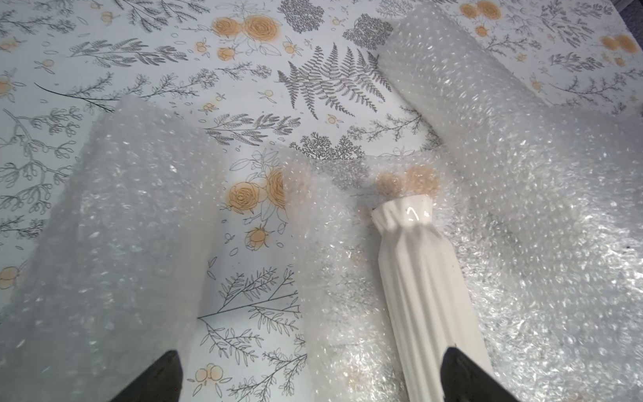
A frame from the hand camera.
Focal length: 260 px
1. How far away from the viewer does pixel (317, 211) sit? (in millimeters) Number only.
253
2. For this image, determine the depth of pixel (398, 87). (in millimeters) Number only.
317
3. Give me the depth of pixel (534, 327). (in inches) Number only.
10.2
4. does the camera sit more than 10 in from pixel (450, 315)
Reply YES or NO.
NO
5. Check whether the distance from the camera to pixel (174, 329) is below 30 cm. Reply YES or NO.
YES
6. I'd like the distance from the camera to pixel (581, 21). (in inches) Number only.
19.1
